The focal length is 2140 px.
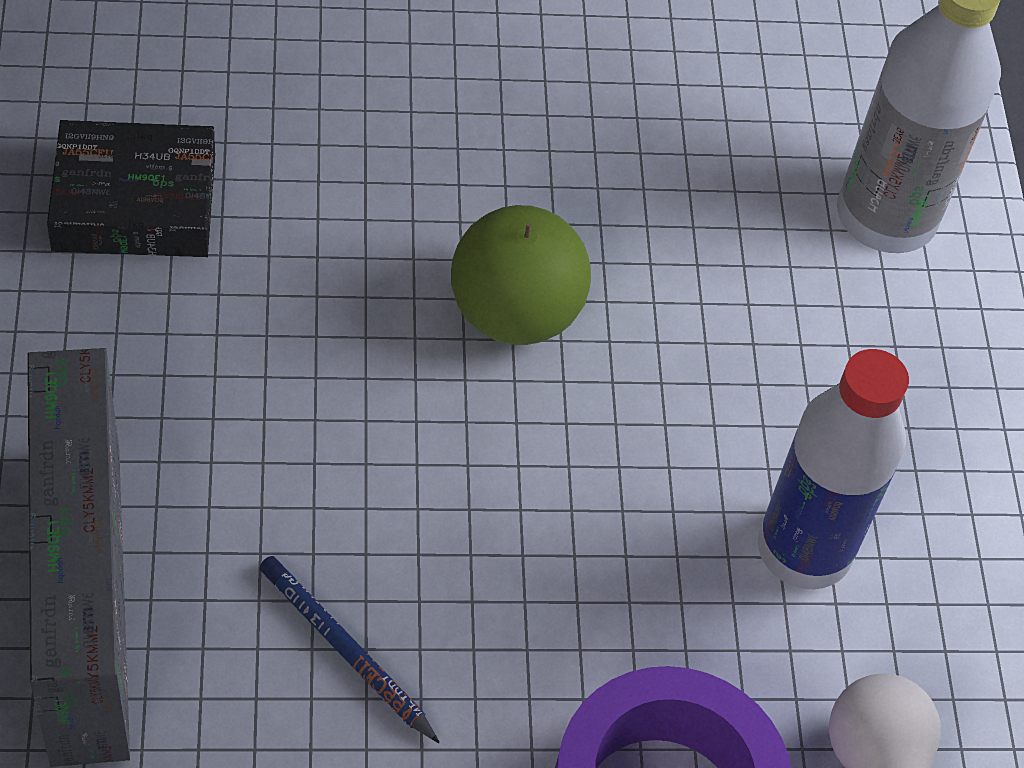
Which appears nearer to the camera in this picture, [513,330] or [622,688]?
[622,688]

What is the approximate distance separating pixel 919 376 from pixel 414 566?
1.013ft

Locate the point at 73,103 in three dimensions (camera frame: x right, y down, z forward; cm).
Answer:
(-25.6, -16.4, 124.6)

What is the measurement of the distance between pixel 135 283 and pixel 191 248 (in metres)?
0.036

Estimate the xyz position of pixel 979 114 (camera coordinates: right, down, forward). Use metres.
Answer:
(0.251, -0.145, 1.146)

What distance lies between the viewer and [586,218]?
4.043 feet

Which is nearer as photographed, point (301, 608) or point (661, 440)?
point (301, 608)

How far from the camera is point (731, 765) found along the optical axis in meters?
1.036

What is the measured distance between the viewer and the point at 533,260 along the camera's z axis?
3.698 feet

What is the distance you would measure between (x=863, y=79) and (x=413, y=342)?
343 millimetres

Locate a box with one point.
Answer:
[76,559]

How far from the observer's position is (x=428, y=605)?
1087 millimetres

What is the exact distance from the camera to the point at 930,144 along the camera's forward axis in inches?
45.50

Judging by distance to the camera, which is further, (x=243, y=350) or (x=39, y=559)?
(x=243, y=350)

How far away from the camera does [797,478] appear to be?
104.5 centimetres

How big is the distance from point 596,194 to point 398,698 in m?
0.345

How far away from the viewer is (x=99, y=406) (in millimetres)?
1023

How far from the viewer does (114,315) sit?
1167 mm
